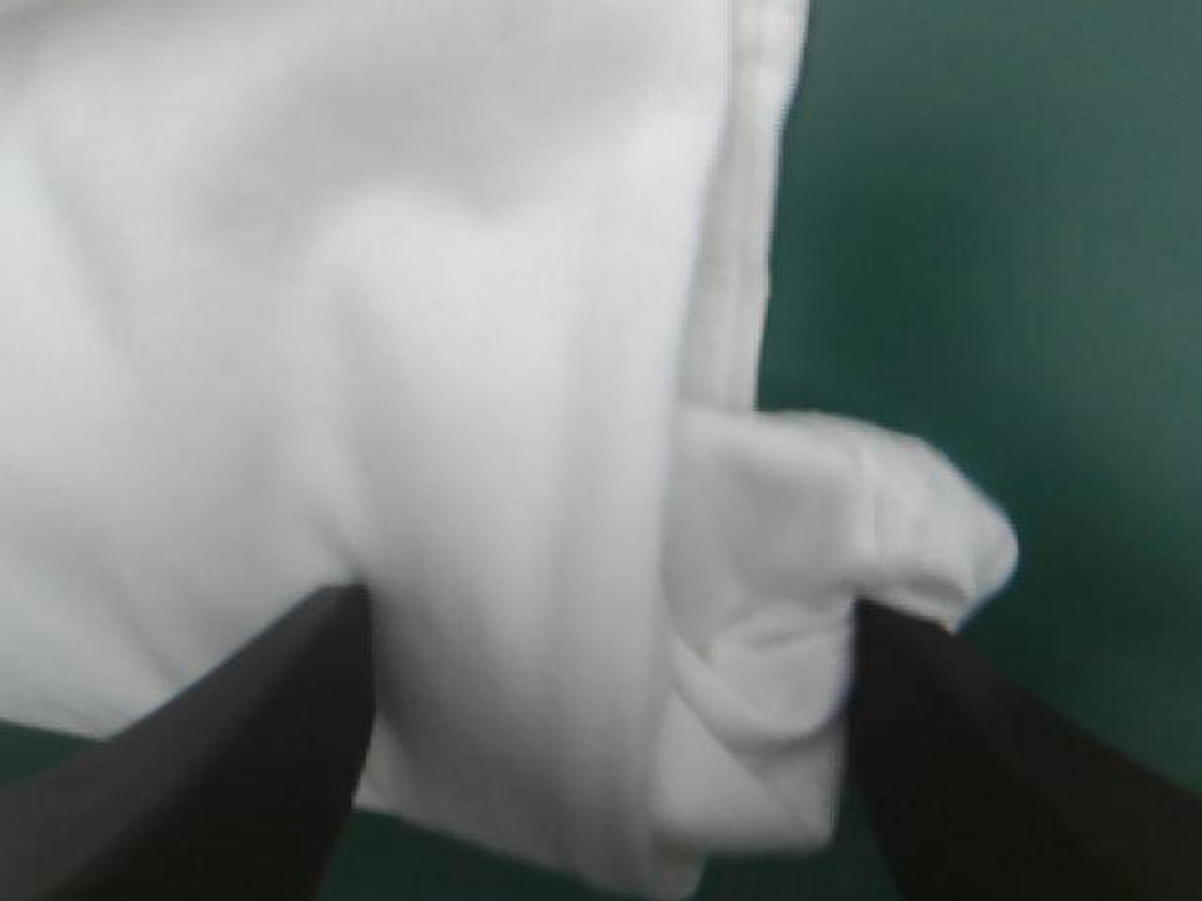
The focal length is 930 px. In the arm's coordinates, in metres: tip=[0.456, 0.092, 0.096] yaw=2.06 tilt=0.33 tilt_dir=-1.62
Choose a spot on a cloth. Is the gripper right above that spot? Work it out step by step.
Cloth: pixel (385, 290)
Going straight down, the gripper lands at: (609, 650)
Error right in the picture ≈ -0.030 m
Error up in the picture ≈ 0.046 m
Picture right, in the arm's axes = (cos(yaw), sin(yaw)) = (cos(2.06), sin(2.06)) = (-0.470, 0.883)
Picture up, in the arm's axes = (-sin(yaw), cos(yaw)) = (-0.883, -0.470)
Move = error right × picture right + error up × picture up = -0.030 × (-0.470, 0.883) + 0.046 × (-0.883, -0.470) = (-0.027, -0.048) m
New position = tip + move = (0.456, 0.092) + (-0.027, -0.048) = (0.429, 0.044) m
Length of the move = √((-0.027)² + (-0.048)²) = 0.055 m
Lined up (within 0.02 m)? 0.055 ≥ 0.02, so no
